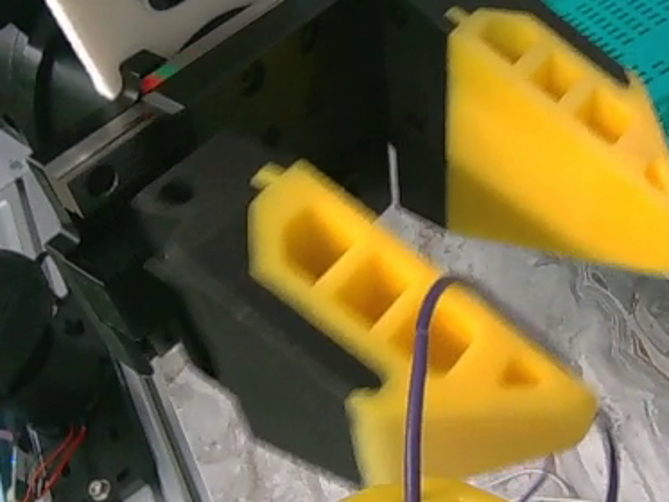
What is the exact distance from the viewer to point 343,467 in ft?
0.376

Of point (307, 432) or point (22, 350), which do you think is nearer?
point (307, 432)

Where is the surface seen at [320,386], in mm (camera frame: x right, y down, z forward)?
(-2, 19, 99)

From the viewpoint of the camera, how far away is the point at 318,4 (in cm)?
13.9

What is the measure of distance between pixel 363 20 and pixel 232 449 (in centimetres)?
36.2

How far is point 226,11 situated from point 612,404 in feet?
1.024

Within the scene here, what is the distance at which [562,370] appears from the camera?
0.104 metres

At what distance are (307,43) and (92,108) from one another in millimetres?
47

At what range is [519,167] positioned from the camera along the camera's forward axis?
0.477 ft

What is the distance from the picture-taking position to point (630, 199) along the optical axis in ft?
0.425

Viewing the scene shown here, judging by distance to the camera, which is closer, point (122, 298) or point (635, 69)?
point (122, 298)

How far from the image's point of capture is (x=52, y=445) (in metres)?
0.496

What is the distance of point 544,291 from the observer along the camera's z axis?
16.81 inches

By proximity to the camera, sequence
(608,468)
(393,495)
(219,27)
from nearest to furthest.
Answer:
(393,495), (219,27), (608,468)

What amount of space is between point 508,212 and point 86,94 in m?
0.094

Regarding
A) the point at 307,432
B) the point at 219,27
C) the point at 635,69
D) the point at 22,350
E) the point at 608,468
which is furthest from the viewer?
the point at 635,69

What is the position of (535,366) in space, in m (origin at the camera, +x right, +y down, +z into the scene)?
(0.030, 0.017, 0.103)

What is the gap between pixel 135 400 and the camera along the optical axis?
51.0 cm

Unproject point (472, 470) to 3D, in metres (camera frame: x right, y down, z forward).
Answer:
(0.021, 0.034, 0.106)

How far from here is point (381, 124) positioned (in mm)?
167

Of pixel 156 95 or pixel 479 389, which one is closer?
pixel 479 389

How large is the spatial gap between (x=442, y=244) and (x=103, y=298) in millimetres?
367

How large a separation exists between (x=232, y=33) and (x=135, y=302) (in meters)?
0.055
